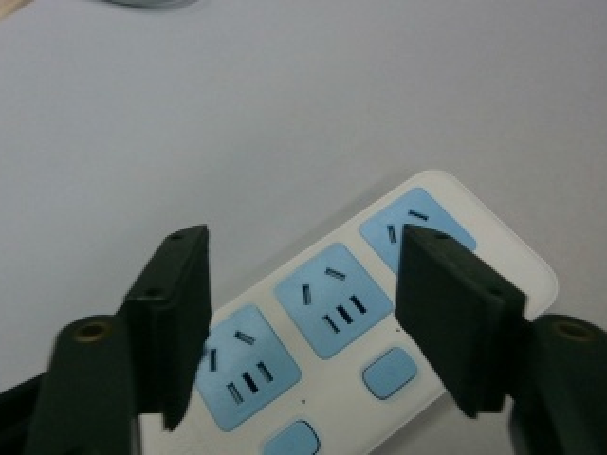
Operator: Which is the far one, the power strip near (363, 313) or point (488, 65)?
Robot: Point (488, 65) sits farther back.
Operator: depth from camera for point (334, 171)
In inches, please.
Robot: The camera is 8.6 in from point (334, 171).
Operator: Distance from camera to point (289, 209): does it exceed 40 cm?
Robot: no
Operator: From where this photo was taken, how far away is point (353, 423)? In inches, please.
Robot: Close to 5.5 in.
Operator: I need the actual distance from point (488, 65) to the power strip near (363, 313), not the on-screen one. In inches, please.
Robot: About 7.0 in, straight-line.
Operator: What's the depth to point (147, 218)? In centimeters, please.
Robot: About 20.7 cm from the camera.
